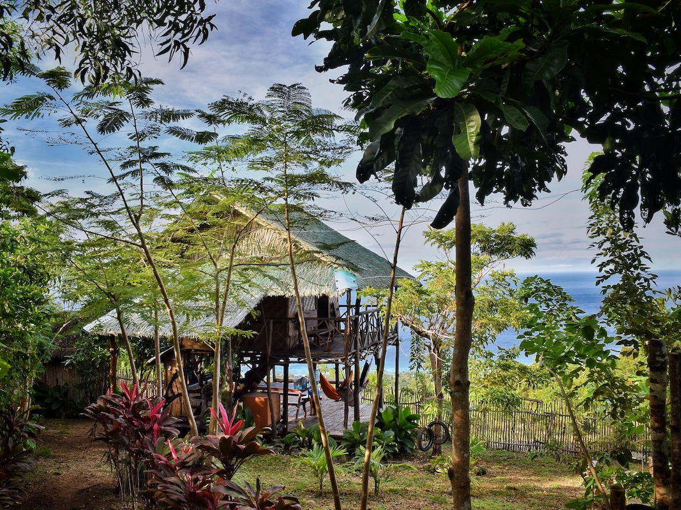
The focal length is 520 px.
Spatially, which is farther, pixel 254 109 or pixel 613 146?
pixel 254 109

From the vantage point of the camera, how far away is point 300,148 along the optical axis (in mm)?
4245

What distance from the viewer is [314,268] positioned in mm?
8462

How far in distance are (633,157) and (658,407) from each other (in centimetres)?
95

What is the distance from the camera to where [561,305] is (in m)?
3.28

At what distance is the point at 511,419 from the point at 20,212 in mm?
8336

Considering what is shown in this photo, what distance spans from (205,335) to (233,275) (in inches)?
29.8

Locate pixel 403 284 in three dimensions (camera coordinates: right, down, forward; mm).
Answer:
(1013, 465, 8296)

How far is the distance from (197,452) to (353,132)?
2.56 meters

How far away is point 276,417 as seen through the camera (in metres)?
9.98

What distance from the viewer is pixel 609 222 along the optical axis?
11.6 ft

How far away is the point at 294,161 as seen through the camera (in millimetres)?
4273

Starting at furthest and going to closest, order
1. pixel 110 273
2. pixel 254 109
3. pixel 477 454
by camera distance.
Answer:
pixel 477 454, pixel 110 273, pixel 254 109

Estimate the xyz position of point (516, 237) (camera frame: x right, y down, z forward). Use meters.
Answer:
(3.02, -0.30, 8.87)

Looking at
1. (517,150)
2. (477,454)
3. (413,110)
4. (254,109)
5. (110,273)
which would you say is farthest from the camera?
(477,454)

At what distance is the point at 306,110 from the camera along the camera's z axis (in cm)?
411

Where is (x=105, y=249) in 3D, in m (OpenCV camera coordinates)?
(-2.40, -0.06, 5.35)

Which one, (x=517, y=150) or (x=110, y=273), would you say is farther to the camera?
(x=110, y=273)

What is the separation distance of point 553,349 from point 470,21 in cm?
165

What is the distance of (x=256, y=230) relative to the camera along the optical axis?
8.24 meters

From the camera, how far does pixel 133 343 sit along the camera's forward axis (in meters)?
10.0

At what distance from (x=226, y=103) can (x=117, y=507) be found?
340cm

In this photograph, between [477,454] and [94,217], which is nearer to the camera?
[94,217]
